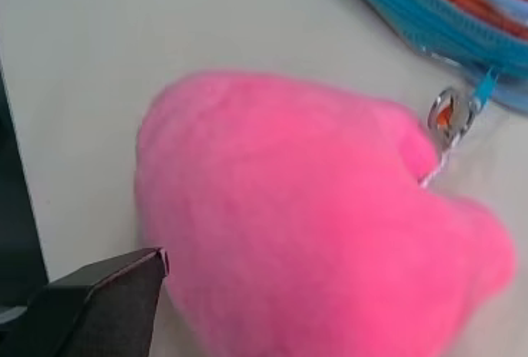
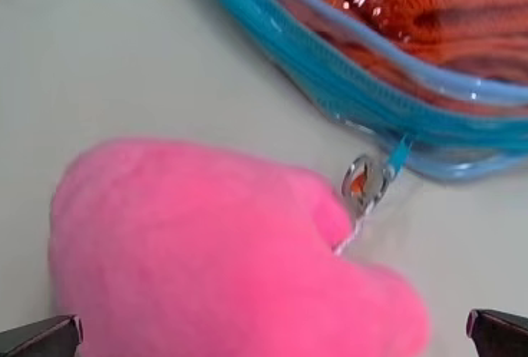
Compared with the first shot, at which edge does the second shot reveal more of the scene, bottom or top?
Top.

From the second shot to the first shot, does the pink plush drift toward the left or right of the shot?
Right.

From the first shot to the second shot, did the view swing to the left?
No.

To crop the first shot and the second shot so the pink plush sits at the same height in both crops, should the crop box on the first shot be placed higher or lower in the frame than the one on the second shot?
Higher.

